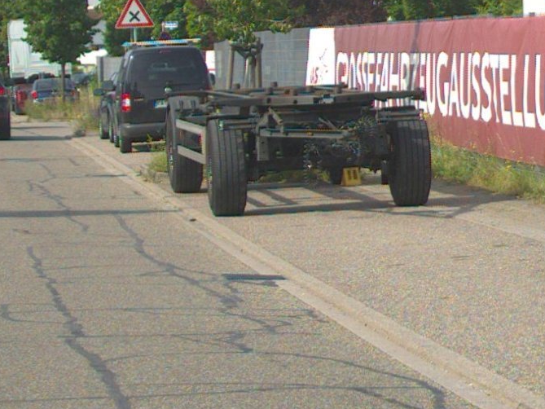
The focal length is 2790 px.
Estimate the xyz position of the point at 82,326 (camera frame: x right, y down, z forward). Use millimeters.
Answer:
(-1232, 787, 18279)

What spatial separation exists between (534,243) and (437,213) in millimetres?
5105

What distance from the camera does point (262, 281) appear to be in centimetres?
2228

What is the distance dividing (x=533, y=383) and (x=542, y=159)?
18364 mm

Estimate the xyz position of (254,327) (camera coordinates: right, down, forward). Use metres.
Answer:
(-0.12, 0.80, 18.30)

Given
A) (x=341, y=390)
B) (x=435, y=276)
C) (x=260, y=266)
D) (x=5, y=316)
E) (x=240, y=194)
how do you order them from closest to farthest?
(x=341, y=390)
(x=5, y=316)
(x=435, y=276)
(x=260, y=266)
(x=240, y=194)

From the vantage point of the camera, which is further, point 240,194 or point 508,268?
point 240,194

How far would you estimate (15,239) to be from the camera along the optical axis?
90.2 ft

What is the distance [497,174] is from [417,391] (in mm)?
20252

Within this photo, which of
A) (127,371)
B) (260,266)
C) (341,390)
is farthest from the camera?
(260,266)

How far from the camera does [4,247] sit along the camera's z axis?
2618 cm

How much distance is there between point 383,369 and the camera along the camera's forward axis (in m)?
15.7

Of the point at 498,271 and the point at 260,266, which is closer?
the point at 498,271

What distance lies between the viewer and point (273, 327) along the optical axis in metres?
18.3

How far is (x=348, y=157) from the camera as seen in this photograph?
30990 mm

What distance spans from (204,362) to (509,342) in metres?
1.89

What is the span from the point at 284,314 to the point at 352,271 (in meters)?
3.48

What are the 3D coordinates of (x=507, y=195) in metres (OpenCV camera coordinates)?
(2.70, -0.11, 31.97)

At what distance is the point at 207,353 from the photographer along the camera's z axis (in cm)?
1664

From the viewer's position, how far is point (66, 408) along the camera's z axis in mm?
13727

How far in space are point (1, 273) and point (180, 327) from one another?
16.6 feet

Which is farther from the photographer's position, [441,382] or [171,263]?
[171,263]

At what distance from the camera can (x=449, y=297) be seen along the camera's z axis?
19656mm
